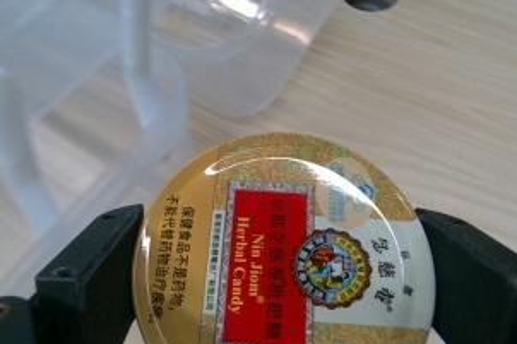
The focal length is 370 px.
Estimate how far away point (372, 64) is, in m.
0.293
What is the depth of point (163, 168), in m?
0.262
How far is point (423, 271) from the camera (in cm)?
8.0
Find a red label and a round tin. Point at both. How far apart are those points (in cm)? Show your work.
Red label: at (266, 307), depth ≈ 7.7 cm
Round tin: at (283, 271), depth ≈ 8.0 cm
Offset across the image ≈ 0.8 cm
Depth offset = 8.0 - 7.7 = 0.3 cm
Distance = sqrt(offset across the image^2 + depth offset^2) = sqrt(0.8^2 + 0.3^2) = 0.9 cm
